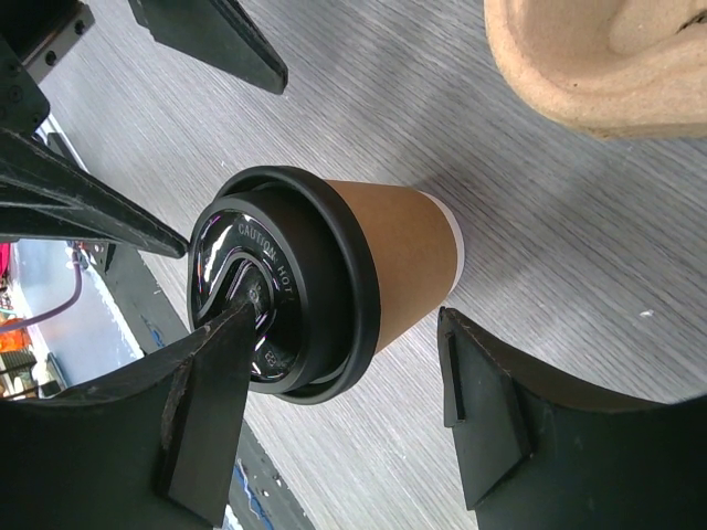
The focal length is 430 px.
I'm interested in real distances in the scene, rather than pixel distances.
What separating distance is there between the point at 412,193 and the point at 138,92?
32.2 cm

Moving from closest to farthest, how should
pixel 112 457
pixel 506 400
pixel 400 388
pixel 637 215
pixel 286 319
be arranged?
pixel 112 457 → pixel 506 400 → pixel 286 319 → pixel 637 215 → pixel 400 388

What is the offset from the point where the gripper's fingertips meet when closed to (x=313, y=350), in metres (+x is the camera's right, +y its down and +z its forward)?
(-0.009, 0.007, -0.026)

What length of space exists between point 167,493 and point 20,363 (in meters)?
2.777

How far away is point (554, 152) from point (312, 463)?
267mm

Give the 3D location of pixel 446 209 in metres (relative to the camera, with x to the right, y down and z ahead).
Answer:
(0.043, -0.026, 0.204)

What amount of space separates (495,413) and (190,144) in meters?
0.331

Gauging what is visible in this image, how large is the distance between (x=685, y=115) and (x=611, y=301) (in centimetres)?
9.4

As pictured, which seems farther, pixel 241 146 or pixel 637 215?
pixel 241 146

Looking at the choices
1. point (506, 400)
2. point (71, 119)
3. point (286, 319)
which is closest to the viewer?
point (506, 400)

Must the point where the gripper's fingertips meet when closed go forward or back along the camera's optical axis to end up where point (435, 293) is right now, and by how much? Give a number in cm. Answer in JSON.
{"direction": "forward", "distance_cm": 2.4}

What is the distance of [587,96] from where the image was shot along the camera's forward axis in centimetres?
10.5

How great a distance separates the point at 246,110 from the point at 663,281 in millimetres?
256

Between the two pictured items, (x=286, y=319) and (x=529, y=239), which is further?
(x=529, y=239)

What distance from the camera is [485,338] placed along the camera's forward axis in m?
0.111

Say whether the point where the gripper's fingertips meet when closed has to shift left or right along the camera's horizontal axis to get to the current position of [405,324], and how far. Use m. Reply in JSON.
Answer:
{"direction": "right", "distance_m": 0.021}

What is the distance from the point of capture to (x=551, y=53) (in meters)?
0.116

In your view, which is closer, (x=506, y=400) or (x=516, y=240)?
(x=506, y=400)

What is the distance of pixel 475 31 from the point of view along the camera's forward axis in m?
0.183

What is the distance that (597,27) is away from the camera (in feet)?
0.420

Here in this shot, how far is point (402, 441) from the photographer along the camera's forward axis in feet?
0.838

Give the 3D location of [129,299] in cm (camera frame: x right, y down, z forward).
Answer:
(-25.6, 4.0, 48.8)

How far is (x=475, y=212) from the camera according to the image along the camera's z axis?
0.652 feet

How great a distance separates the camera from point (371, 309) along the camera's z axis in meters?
0.126

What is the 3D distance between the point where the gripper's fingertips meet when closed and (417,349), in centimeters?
9.8

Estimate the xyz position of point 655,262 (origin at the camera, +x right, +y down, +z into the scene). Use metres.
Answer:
(0.110, -0.001, 0.156)

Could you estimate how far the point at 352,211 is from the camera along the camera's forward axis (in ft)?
0.448
